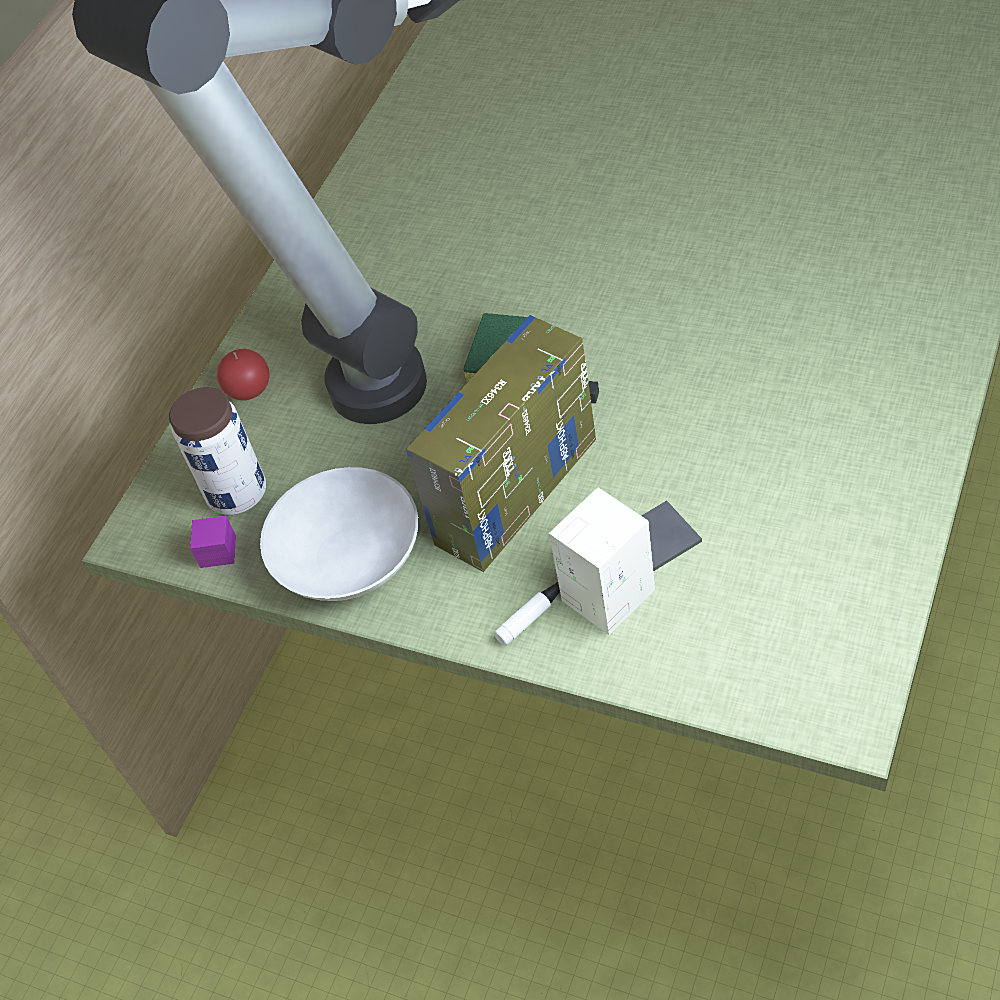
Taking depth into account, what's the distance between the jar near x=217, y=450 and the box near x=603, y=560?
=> 0.44 metres
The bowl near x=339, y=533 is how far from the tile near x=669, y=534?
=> 0.36 metres
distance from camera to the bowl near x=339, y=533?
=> 1.63 metres
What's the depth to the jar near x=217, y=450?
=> 1.58 metres
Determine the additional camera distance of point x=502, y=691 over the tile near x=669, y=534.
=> 0.88 metres
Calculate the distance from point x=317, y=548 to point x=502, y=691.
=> 0.89 metres
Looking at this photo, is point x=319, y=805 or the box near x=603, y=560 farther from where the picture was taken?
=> Point x=319, y=805
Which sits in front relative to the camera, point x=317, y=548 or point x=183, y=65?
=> Point x=183, y=65
